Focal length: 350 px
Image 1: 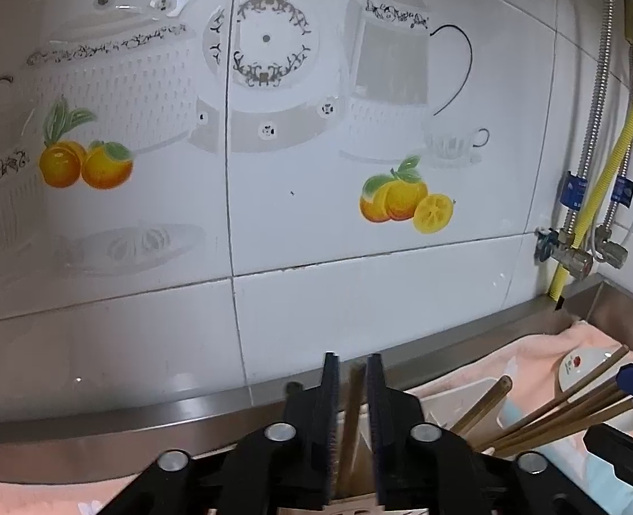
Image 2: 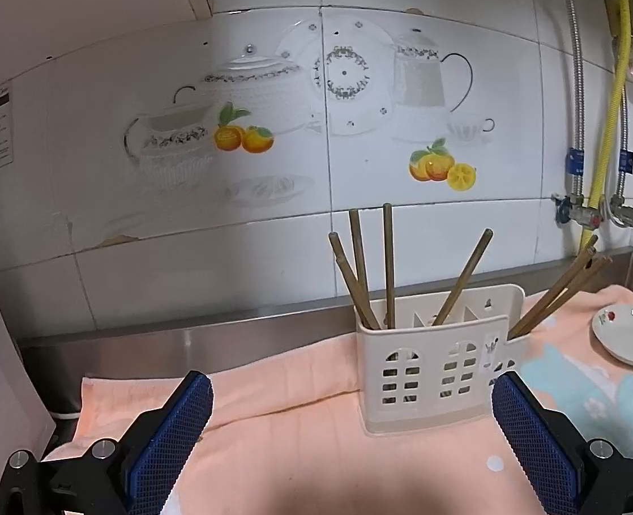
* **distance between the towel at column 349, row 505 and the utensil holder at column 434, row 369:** 15.8 cm
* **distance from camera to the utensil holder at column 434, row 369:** 31.6 cm
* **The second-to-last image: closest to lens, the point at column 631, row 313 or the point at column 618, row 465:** the point at column 618, row 465
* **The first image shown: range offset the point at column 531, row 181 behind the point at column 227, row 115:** 13.1 cm
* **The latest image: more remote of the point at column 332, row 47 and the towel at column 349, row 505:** the point at column 332, row 47
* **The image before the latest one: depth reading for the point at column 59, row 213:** 17.8 cm
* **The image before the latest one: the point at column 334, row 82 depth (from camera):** 21.4 cm
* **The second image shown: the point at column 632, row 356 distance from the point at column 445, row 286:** 33.7 cm
